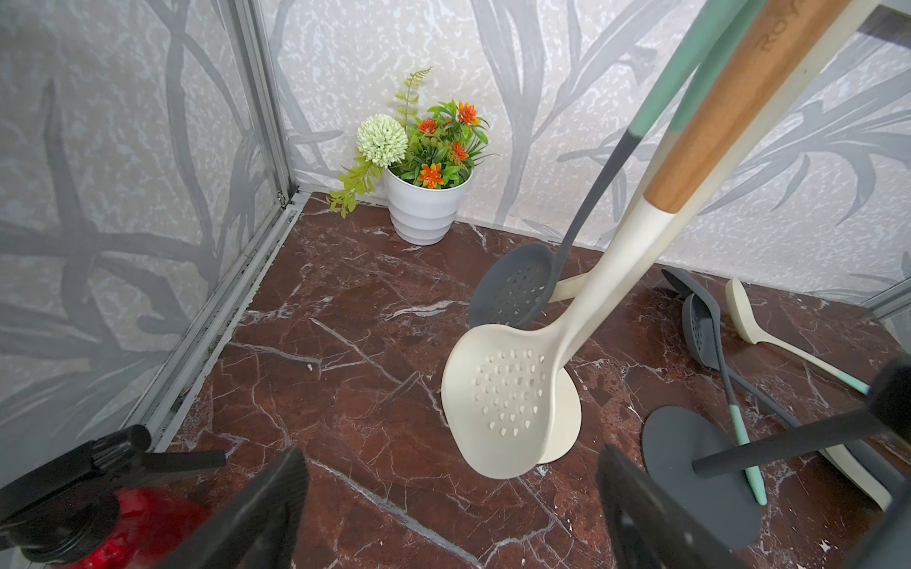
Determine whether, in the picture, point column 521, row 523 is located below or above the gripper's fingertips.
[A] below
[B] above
[A] below
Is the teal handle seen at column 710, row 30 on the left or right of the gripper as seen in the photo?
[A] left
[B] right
[B] right
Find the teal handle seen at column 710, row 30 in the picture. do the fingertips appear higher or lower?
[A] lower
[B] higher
[A] lower
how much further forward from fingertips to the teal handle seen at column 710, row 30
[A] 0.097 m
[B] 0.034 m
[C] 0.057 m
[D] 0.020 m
[A] 0.097 m
